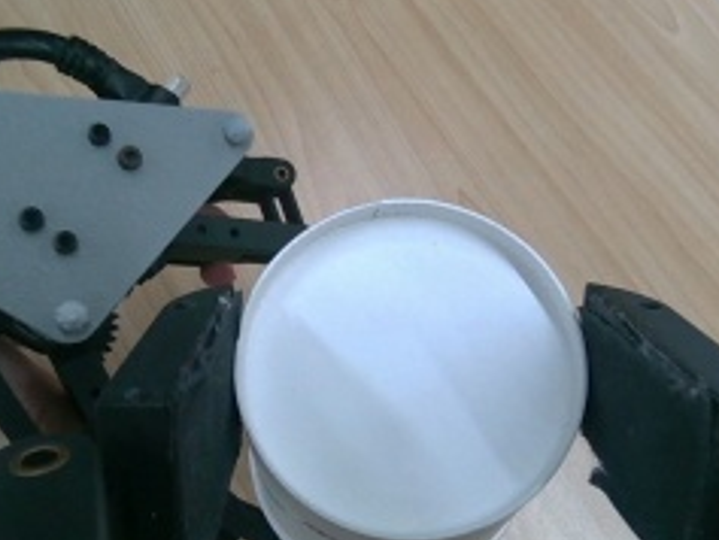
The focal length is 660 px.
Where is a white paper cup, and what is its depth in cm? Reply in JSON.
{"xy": [411, 377], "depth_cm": 9.3}
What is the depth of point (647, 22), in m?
0.39
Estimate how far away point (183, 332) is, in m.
0.09
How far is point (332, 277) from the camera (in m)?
0.10
